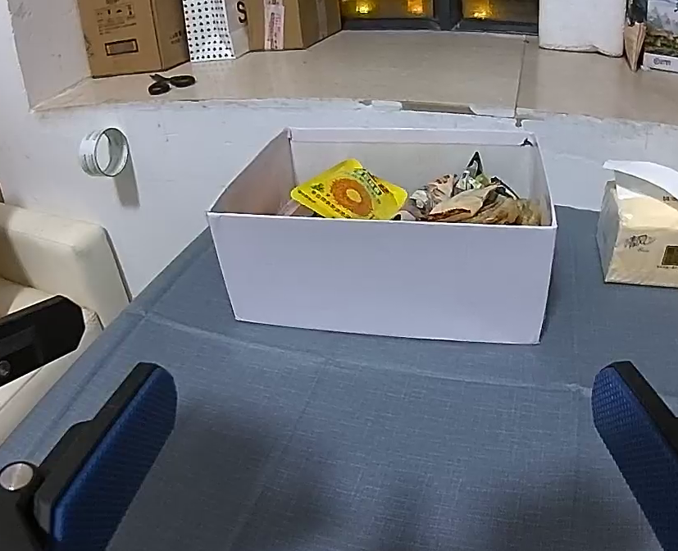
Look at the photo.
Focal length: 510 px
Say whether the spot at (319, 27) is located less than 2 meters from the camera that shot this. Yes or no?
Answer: Yes.
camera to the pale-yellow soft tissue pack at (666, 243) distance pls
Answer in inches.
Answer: ~16.2 inches.
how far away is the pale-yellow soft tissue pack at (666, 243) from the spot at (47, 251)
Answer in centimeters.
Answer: ~105.5 centimeters.
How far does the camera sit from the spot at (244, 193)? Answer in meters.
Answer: ~0.486 meters.
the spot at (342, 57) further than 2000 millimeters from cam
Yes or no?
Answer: No.
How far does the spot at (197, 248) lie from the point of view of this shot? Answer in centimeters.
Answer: ~59.8 centimeters.
